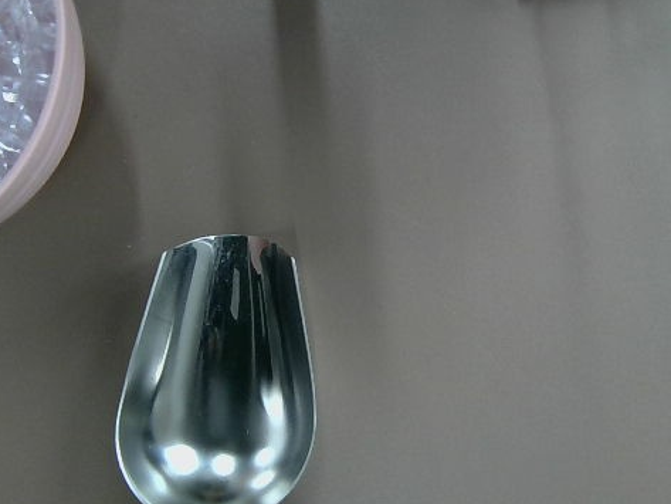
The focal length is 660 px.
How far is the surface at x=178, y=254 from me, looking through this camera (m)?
0.348 m
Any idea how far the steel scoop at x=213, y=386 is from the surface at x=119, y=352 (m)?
0.068 m
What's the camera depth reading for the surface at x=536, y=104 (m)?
0.366 m
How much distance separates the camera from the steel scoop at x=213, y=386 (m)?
0.332 m
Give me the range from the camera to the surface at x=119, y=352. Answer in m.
0.367 m
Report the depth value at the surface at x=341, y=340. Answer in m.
0.364 m
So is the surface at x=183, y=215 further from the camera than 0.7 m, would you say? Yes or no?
no
